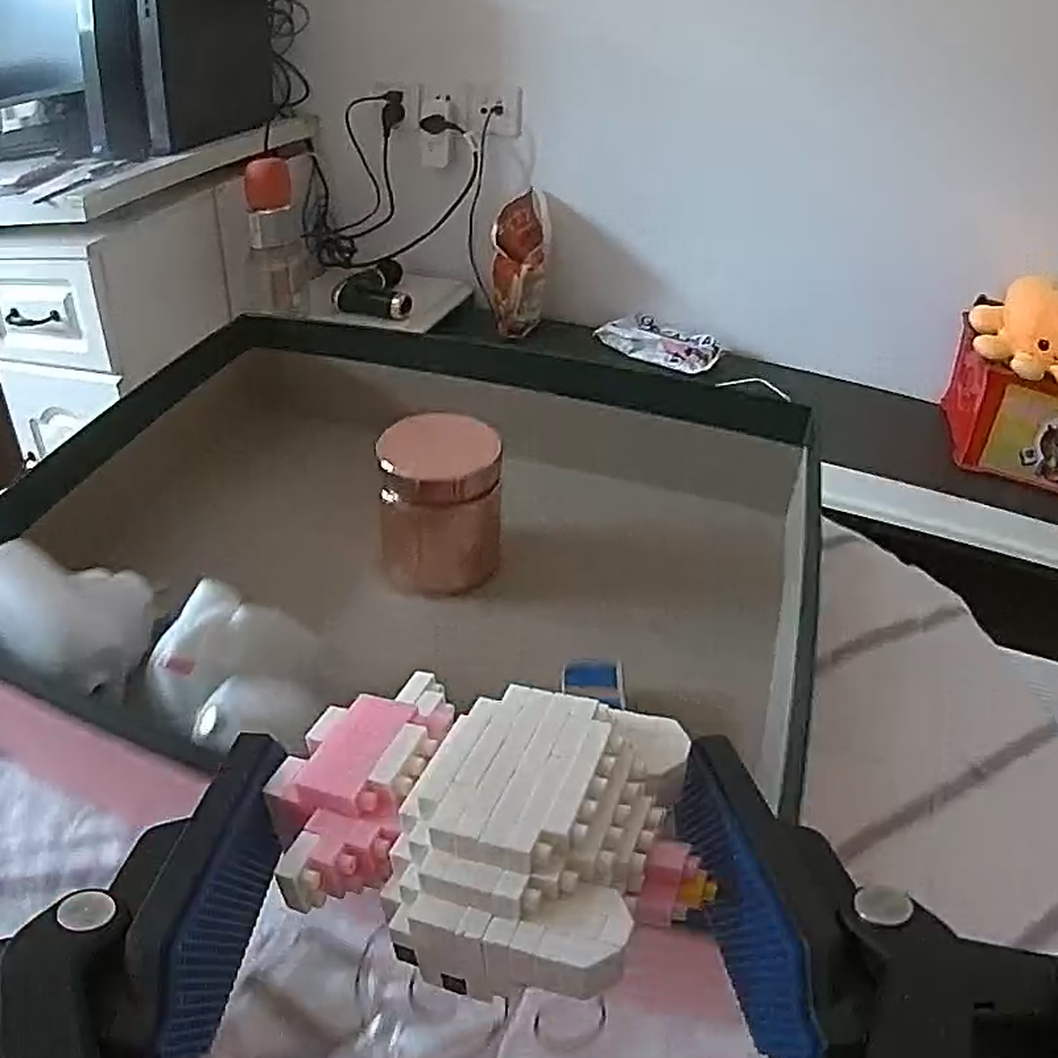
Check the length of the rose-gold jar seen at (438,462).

6.6cm.

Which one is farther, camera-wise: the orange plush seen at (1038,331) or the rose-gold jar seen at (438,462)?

The orange plush.

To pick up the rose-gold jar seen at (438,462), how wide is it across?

4.1cm.

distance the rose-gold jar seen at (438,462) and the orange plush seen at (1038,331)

94.5cm.

